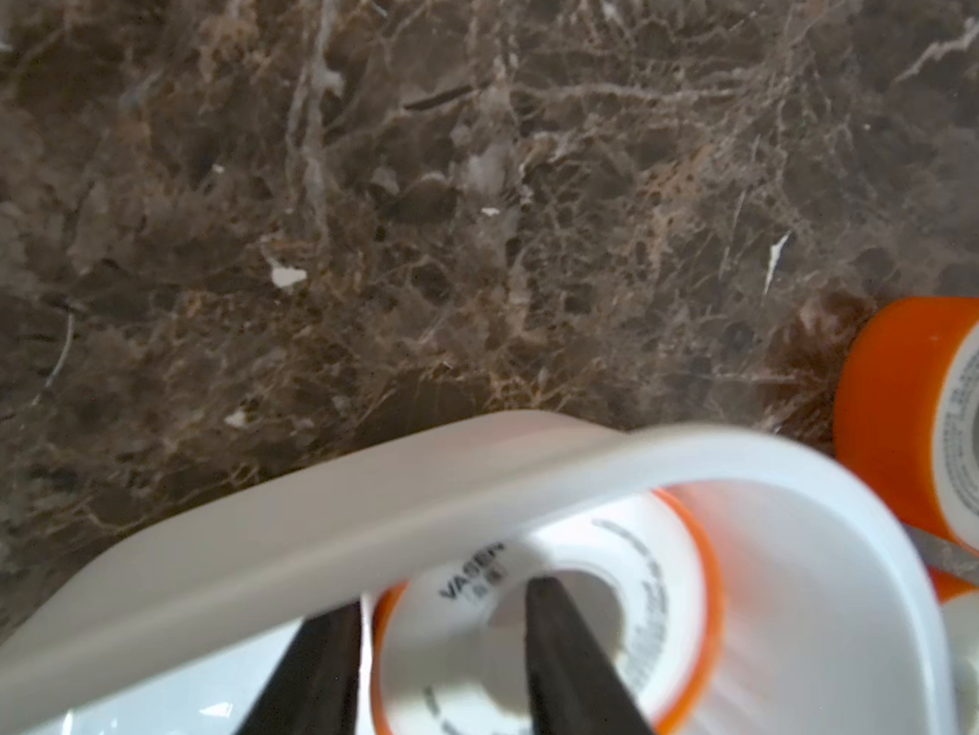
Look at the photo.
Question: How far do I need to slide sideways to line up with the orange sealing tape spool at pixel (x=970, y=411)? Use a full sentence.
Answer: The left/right gap between the gripper fingers and the orange sealing tape spool at pixel (x=970, y=411) measures 14.8 cm right.

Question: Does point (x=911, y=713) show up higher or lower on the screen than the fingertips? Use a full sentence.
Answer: In the image, point (x=911, y=713) appears lower than the fingertips.

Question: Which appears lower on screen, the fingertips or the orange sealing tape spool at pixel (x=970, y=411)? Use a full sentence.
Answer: The fingertips are lower in the photo.

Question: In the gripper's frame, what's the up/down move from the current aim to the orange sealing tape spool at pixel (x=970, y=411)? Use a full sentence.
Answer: In the tool frame, the up-or-down offset from the tool line to the orange sealing tape spool at pixel (x=970, y=411) is 0.6 cm up.

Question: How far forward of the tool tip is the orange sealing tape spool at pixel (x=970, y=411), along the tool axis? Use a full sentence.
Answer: In the pointing direction, the distance still to close between the jaws and the orange sealing tape spool at pixel (x=970, y=411) is 5.0 cm.

